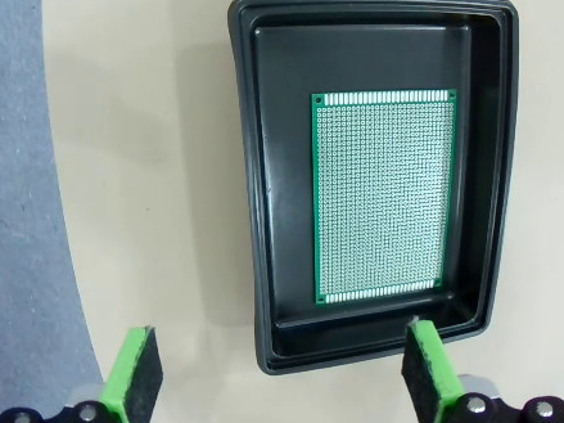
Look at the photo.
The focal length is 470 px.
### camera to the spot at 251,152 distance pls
It's roughly 195 millimetres from the lens.

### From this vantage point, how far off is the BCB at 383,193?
244 millimetres, roughly.

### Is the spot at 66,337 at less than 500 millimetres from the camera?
no

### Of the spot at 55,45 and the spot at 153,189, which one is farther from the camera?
The spot at 153,189 lies farther out.

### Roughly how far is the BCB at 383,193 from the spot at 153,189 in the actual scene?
About 120 millimetres, straight-line.

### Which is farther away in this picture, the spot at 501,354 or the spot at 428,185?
My answer is the spot at 501,354.

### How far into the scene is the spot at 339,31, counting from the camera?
Its depth is about 208 millimetres.

